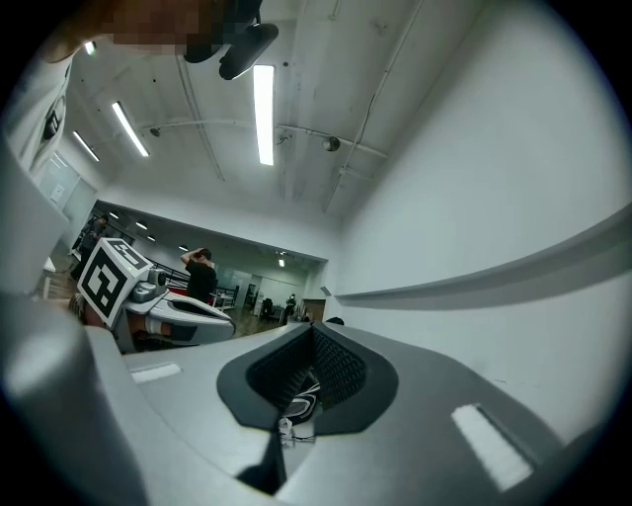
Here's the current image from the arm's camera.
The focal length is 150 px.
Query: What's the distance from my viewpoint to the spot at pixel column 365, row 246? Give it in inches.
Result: 73.3 inches
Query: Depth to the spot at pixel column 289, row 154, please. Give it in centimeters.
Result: 206.2 centimeters
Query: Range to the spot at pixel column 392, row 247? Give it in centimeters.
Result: 126.6 centimeters
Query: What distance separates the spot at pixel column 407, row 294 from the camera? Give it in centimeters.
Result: 113.1 centimeters
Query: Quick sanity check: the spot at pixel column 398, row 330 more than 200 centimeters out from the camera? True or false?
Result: False
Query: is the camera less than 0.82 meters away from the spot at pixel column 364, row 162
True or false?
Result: False
